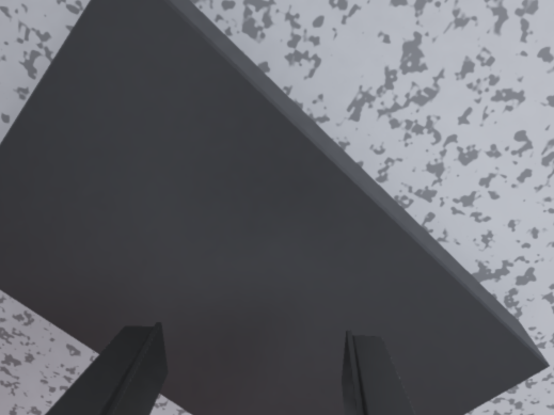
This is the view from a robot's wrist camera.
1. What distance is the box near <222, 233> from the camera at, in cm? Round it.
12 centimetres
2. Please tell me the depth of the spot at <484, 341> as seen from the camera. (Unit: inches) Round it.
5 inches
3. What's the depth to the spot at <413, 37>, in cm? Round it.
11 centimetres
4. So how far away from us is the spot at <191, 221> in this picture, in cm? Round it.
11 centimetres
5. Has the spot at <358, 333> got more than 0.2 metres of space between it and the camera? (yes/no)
No
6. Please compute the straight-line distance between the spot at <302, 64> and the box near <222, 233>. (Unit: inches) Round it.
2 inches
